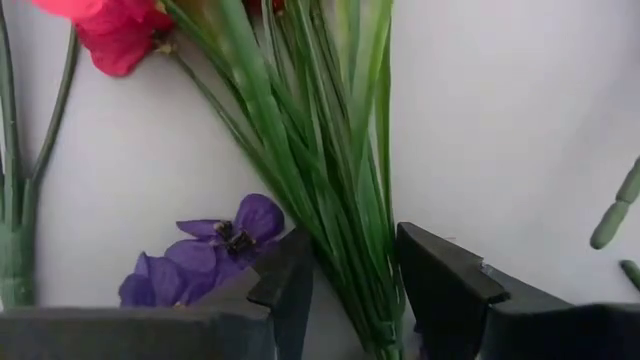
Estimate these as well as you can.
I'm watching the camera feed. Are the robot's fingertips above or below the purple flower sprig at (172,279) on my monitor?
Above.
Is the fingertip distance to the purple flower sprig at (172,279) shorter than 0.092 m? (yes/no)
Yes.
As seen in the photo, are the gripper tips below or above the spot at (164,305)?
Above.
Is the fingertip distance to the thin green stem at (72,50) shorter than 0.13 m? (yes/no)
Yes.
